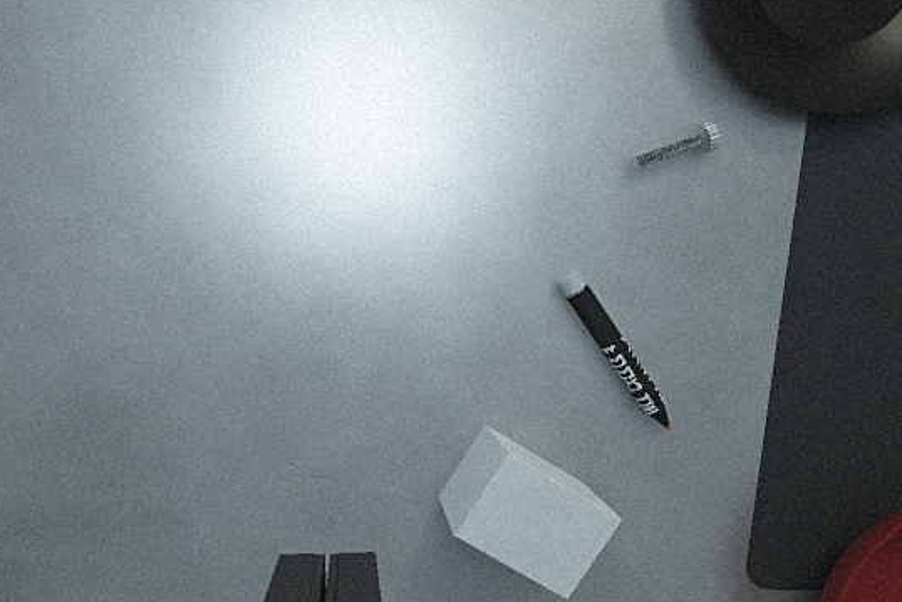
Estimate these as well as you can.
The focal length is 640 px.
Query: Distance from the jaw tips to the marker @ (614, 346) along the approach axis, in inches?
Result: 7.5 in
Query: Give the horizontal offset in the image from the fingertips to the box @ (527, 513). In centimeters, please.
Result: Right by 8.3 cm
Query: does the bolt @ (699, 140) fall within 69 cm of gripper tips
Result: Yep
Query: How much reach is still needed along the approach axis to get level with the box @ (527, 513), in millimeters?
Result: 147 mm
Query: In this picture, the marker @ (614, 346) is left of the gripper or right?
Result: Right
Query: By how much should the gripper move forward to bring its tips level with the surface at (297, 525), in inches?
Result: 7.7 in
